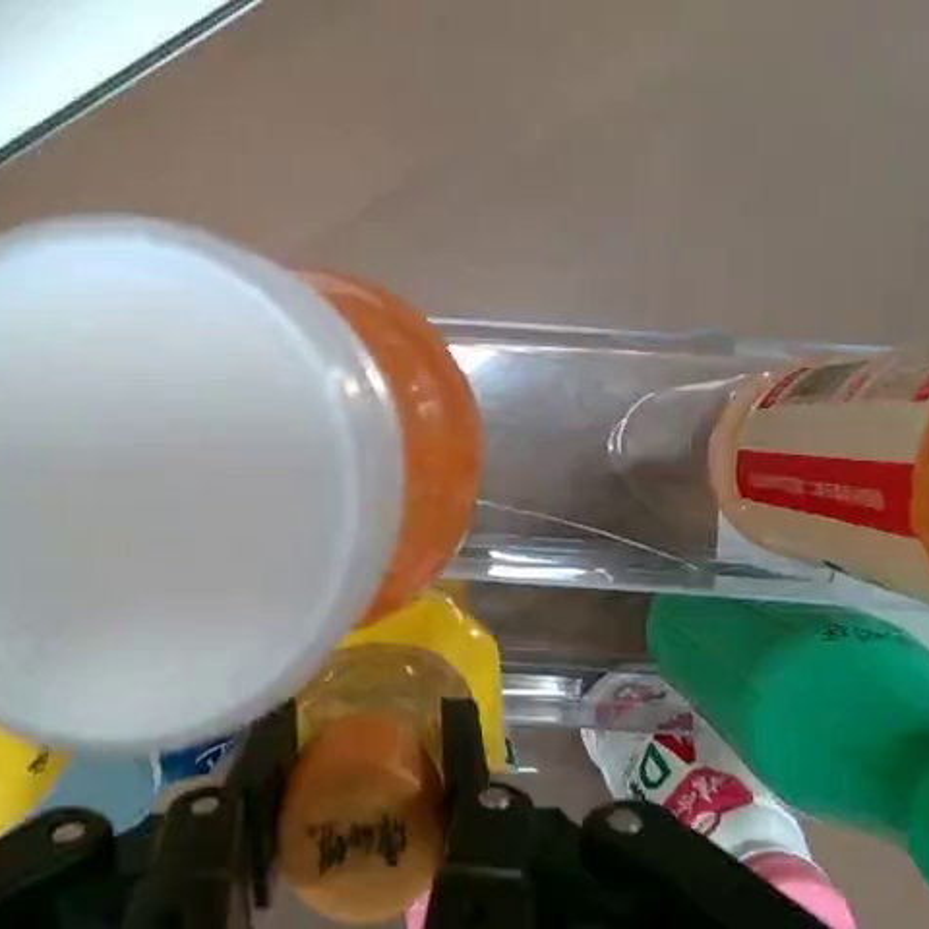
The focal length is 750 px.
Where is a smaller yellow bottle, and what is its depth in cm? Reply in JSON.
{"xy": [362, 817], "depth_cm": 12.2}
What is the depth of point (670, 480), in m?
0.239
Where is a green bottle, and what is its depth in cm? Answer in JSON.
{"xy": [844, 715], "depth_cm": 20.5}
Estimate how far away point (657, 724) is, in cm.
35.1
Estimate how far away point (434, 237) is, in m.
0.422
